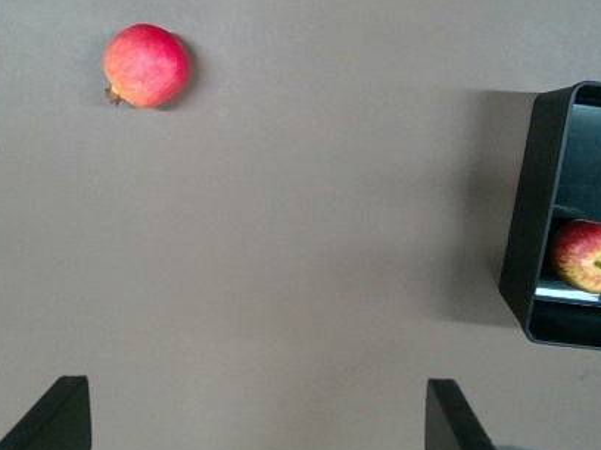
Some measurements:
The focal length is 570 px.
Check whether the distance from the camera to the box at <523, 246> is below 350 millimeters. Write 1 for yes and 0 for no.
0
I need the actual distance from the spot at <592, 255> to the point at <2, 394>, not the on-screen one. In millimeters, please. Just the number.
664
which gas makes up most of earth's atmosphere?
nitrogen
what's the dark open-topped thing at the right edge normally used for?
It's used for holding or storing items.
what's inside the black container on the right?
a red and yellow apple
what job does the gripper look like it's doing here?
It looks like it's sorting or packing fruit into a container.
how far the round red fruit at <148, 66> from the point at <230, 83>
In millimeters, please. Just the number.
96
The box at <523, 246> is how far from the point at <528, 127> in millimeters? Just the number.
128
